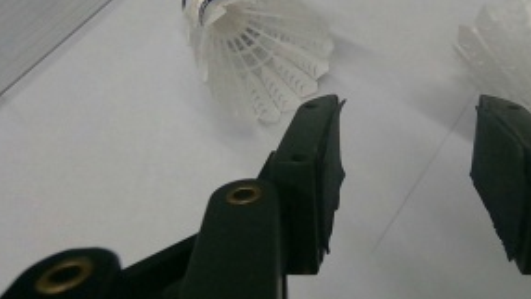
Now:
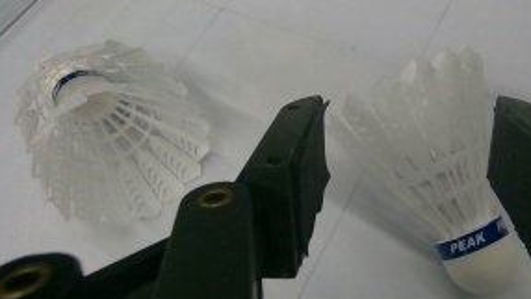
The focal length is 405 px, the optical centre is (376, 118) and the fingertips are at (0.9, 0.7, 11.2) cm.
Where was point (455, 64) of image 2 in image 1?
out of view
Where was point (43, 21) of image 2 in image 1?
out of view
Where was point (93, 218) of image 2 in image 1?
[229, 111]
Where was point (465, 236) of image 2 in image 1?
out of view
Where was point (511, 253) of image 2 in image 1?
out of view
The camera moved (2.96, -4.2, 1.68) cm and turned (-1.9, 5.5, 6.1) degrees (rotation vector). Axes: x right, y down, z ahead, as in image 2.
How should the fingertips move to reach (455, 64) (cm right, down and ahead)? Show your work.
Same point in image 1: out of view, so can't triangulate
Depth by eye ≈ 13.3 cm
Right of the camera = (x − centre x) × depth ÷ focal length = (455 − 376) × 13.3 ÷ 405 = 2.6 cm
Down from the camera = (y − centre y) × depth ÷ focal length = (64 − 118) × 13.3 ÷ 405 = -1.8 cm
From the fingertips = (right, down, depth) − fingertips = (2.6, -1.8, 13.3) − (0.9, 0.7, 11.2) = (1.7, -2.5, 2.1) cm
Would closing now pinch that exact spot? no
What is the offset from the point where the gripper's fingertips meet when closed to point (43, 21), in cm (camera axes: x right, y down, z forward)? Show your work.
Same point in image 1: out of view, so can't triangulate
Depth by eye ≈ 24.8 cm
Right of the camera ≈ -20.6 cm
Down from the camera ≈ -6.0 cm
From the fingertips = (right, down, depth) − fingertips = (-20.6, -6.0, 24.8) − (0.9, 0.7, 11.2) = (-21.5, -6.7, 13.6) cm
Would closing now pinch that exact spot? no
